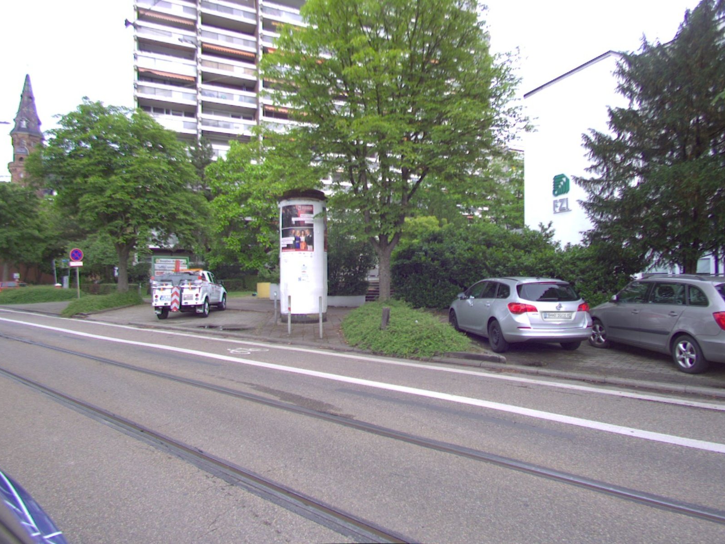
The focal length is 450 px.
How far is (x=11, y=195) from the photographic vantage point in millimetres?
40836

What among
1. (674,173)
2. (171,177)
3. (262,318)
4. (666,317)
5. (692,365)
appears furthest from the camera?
(171,177)

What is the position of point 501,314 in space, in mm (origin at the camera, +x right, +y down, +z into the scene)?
(2702, 810, 8711)

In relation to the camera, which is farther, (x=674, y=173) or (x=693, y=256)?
(x=693, y=256)

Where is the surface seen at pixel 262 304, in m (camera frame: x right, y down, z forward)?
(-5.62, 1.76, 25.56)

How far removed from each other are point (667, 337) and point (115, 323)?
696 inches

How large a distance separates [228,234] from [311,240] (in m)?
23.8

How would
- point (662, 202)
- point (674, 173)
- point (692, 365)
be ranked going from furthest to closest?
point (662, 202) > point (674, 173) > point (692, 365)

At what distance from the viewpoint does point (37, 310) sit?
26.0 m

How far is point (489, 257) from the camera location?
52.2 feet

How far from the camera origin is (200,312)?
17487 millimetres

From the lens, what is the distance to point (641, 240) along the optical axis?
12.2 m

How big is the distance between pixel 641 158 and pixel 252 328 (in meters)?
12.6

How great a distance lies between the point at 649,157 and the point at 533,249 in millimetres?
5220

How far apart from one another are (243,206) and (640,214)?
32578 mm

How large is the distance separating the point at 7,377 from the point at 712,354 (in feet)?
35.5

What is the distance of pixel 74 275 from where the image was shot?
45463 mm

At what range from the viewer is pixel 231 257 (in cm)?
3725

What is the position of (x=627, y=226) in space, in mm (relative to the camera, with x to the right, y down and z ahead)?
(7504, -1238, 12600)

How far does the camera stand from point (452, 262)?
664 inches

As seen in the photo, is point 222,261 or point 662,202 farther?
point 222,261

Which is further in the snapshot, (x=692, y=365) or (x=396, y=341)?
(x=396, y=341)

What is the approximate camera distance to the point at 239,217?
34.9 metres
